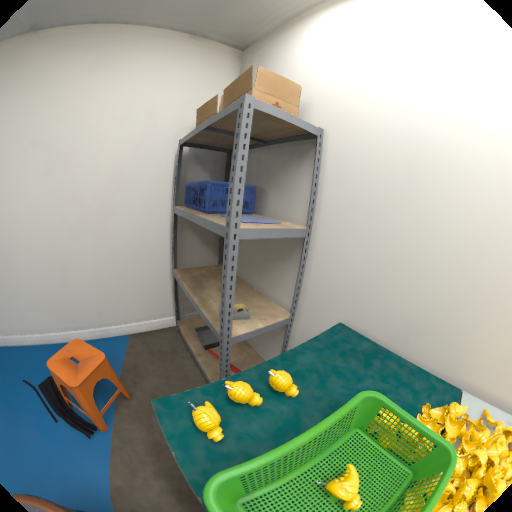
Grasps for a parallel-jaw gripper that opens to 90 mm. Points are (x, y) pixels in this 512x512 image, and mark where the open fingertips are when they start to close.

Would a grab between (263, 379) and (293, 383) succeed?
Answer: Yes

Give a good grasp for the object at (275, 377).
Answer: [[272, 391], [292, 379]]

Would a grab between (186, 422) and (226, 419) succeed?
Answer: Yes

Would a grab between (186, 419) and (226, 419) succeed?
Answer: Yes

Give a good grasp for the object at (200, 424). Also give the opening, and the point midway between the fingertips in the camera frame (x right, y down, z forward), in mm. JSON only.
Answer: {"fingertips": [[190, 426], [225, 422]], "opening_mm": 73, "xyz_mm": [-96, 337, 308]}

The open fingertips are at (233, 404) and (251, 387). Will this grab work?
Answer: Yes

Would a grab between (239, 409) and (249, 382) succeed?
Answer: Yes

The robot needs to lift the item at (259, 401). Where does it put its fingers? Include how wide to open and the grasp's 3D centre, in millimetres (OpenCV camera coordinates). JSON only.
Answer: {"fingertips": [[233, 405], [253, 387]], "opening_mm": 72, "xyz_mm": [-27, 318, 395]}

